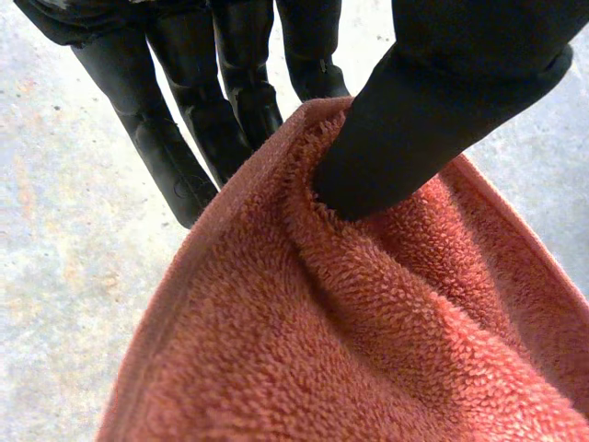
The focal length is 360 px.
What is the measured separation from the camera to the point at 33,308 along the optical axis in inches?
23.37

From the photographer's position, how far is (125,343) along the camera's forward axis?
24.72 inches

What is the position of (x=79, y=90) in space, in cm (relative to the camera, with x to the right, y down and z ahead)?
(-39.5, -24.4, 65.5)

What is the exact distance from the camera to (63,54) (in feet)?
2.143

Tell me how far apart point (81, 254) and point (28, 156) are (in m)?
0.192

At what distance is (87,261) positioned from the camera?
2.056ft

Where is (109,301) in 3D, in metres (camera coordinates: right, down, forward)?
(-0.326, 0.136, 0.629)

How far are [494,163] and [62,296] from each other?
0.869 meters

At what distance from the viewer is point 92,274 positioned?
0.626m

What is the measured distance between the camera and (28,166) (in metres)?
0.616

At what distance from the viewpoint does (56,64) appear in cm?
64.8

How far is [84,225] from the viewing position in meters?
0.631

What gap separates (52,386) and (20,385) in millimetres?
45

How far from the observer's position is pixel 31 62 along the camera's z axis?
63.6 cm

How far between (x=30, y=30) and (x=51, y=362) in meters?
0.581

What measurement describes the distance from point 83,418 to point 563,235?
996mm

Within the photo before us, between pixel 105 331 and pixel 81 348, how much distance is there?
4.4cm

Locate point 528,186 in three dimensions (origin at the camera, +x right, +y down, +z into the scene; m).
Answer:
(0.502, -0.081, 0.771)
